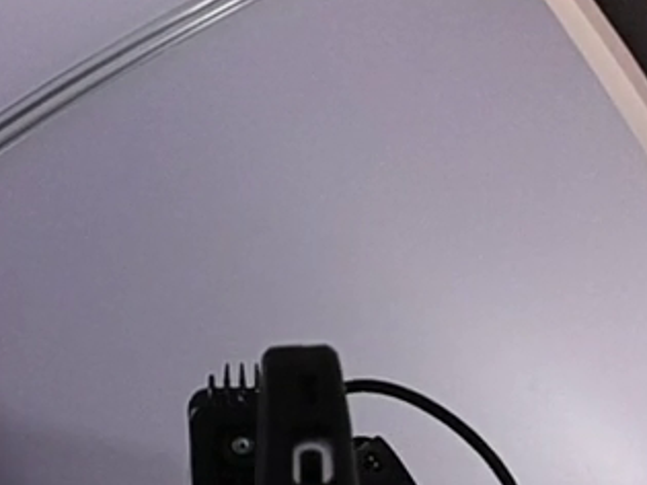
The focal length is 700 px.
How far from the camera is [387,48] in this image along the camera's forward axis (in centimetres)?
86.9

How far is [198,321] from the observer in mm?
785

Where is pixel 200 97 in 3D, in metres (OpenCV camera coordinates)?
(-0.149, -0.176, 0.829)

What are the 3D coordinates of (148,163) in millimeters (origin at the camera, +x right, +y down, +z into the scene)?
(-206, -94, 808)

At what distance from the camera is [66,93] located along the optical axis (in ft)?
2.594

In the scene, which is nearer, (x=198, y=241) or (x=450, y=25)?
(x=198, y=241)

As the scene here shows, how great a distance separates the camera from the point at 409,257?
0.827 metres

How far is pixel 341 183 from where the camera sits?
832 millimetres

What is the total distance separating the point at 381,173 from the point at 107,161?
32.8 centimetres

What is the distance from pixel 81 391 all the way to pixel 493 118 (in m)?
0.605

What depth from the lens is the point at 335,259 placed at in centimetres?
81.6

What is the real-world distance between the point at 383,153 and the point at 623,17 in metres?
2.092

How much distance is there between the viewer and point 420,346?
2.663 ft

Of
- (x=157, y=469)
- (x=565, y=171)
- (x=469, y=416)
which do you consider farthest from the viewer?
(x=565, y=171)

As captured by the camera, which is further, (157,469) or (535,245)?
(535,245)

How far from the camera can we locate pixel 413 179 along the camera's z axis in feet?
2.770

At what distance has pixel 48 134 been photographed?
0.799 meters

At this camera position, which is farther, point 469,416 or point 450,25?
point 450,25

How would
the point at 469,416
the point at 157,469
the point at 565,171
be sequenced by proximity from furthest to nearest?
the point at 565,171
the point at 469,416
the point at 157,469

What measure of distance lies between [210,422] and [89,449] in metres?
0.599

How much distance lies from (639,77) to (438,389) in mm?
2024

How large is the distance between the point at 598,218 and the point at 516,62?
9.13 inches

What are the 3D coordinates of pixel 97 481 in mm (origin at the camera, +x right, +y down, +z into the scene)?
(-256, 272, 737)
